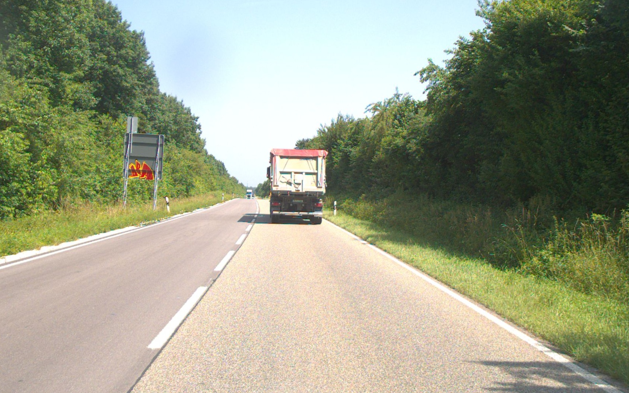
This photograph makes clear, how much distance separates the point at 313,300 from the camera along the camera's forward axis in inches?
358

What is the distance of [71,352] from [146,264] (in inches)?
277

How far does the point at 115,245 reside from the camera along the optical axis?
54.3 ft

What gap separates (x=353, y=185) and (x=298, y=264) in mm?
42668

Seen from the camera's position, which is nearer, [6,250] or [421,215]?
[6,250]

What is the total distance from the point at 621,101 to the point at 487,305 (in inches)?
328

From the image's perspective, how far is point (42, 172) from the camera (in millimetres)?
26391

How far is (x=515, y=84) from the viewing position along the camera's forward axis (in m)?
17.0

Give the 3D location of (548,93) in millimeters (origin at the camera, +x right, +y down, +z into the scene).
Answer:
(6334, -2638, 17425)

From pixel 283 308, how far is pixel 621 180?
9885mm

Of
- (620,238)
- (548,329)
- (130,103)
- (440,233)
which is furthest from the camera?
(130,103)

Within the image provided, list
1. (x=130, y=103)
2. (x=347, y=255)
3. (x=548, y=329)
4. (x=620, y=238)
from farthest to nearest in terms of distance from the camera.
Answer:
(x=130, y=103) > (x=347, y=255) > (x=620, y=238) > (x=548, y=329)

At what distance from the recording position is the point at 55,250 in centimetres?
1513

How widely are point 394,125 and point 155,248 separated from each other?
27.5 meters

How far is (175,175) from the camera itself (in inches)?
2772

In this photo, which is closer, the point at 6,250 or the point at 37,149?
the point at 6,250

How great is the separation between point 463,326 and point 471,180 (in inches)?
764

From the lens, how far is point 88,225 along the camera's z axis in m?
21.2

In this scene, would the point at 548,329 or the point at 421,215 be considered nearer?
the point at 548,329

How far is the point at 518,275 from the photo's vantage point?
40.9ft

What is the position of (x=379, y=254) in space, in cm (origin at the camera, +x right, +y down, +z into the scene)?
(164, 139, 1626)

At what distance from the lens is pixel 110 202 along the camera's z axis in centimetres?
3247

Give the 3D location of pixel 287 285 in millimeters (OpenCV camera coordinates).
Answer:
(-447, 1398, 10586)
